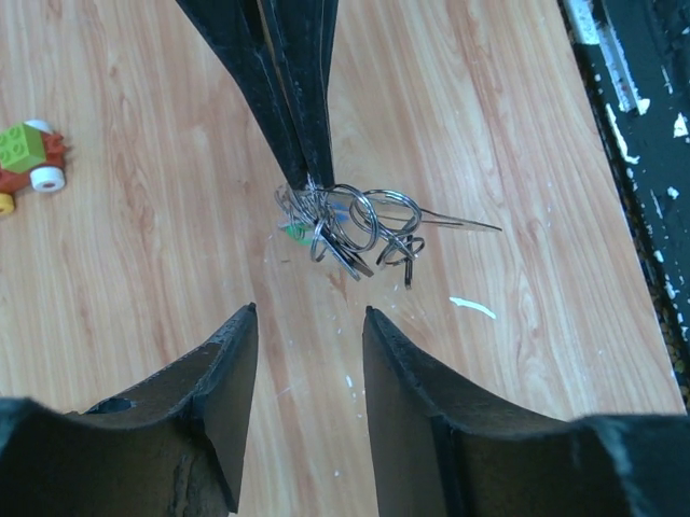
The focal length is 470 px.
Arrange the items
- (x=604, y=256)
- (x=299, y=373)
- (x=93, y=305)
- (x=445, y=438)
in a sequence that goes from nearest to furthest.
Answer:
(x=445, y=438) < (x=604, y=256) < (x=299, y=373) < (x=93, y=305)

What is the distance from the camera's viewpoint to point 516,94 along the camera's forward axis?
0.35m

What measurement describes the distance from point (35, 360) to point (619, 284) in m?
0.49

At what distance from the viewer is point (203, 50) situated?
40.6 cm

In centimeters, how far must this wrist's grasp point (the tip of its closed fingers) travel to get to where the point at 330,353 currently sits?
21.8

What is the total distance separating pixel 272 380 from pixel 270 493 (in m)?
0.09

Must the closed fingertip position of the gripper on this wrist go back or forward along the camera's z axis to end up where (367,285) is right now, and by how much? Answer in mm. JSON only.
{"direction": "forward", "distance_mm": 210}

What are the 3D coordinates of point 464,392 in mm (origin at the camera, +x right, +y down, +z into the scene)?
(22, 25, 87)

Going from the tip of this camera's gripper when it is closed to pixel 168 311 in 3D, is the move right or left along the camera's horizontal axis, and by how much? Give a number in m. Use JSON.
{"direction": "left", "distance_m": 0.141}

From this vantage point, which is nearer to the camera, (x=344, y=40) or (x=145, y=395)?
(x=145, y=395)

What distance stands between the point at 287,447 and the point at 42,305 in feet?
0.89

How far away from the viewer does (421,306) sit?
34.9 centimetres

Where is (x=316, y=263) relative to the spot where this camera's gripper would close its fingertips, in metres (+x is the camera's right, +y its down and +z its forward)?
(-0.012, -0.015, 0.219)

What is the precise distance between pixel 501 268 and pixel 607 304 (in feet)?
0.23

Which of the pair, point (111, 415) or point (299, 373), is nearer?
point (111, 415)

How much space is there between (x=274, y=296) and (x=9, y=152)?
0.875 feet

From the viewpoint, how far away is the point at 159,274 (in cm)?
39.7

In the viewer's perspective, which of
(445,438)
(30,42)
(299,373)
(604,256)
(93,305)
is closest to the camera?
(445,438)

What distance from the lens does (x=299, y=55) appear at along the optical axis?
10.9 cm

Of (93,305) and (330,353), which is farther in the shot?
(93,305)

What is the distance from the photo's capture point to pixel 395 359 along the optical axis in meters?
0.10

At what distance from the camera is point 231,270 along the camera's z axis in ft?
1.26

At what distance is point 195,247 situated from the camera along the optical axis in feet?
1.29

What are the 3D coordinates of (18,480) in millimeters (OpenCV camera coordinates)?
(-23, 16, 31)

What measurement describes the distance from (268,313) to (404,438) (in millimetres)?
297

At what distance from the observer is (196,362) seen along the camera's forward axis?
9.6cm

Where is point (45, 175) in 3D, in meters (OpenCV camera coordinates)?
(-0.271, -0.076, 0.403)
